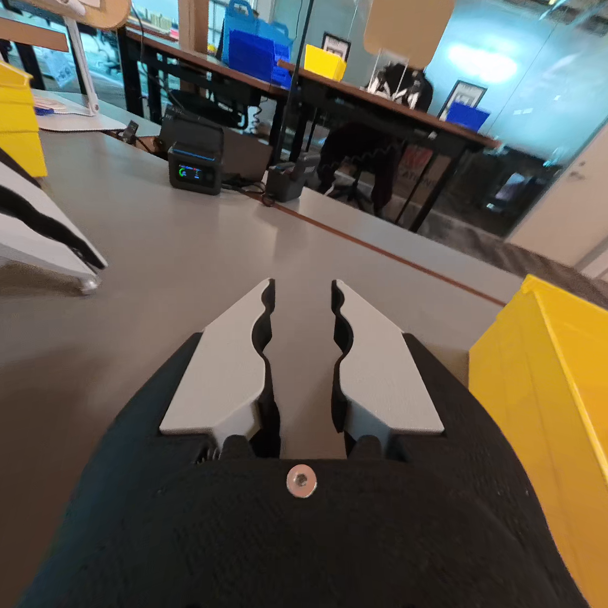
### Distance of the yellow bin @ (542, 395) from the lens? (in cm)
around 15.2 centimeters

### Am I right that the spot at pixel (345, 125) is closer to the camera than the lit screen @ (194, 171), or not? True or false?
false

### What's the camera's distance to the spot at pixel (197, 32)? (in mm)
around 2120 millimeters

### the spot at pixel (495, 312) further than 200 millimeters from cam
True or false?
true

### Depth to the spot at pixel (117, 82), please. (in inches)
around 136.7 inches

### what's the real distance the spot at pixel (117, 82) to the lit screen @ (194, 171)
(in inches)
around 189.1 inches

